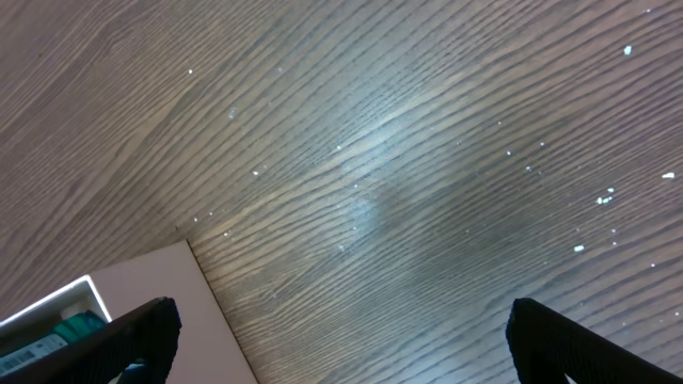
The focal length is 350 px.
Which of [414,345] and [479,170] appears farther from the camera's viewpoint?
[414,345]

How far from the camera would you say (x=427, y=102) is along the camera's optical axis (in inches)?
10.55

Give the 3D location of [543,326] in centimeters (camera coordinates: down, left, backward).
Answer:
(3.1, -4.7, -7.8)

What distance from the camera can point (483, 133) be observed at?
26.0 centimetres

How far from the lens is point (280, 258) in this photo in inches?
12.12

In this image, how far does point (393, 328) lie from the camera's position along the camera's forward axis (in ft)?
0.950

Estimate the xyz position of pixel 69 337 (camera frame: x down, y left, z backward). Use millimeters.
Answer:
(142, 259, -330)

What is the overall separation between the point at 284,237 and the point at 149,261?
0.109 m

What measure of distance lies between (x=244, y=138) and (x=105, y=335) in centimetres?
25.0

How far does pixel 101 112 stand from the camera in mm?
338

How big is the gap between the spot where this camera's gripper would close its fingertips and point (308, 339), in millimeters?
236

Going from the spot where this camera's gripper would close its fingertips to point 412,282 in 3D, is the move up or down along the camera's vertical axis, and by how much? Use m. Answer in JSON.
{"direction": "down", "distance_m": 0.040}

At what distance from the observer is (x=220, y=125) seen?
0.310m

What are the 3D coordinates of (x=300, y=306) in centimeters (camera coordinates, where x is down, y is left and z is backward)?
(10.3, 3.4, -30.7)

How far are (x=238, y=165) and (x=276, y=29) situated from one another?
121 millimetres

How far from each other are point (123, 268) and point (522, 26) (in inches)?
13.39

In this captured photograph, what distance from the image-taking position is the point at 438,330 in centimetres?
28.1

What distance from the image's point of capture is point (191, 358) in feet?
0.877

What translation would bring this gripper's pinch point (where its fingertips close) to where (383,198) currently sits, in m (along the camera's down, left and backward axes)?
(-0.028, -0.037, -0.187)

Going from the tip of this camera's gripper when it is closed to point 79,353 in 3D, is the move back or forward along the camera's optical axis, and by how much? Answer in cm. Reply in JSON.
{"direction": "back", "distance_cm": 3.1}

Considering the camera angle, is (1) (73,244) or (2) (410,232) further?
(1) (73,244)

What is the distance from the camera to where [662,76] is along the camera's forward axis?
0.232 metres

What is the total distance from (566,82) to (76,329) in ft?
1.588

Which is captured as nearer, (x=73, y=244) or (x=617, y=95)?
(x=617, y=95)

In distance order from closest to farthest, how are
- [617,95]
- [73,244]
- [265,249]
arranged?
[617,95]
[265,249]
[73,244]

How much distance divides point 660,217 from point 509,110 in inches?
4.95

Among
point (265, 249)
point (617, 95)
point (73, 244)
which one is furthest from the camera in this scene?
point (73, 244)
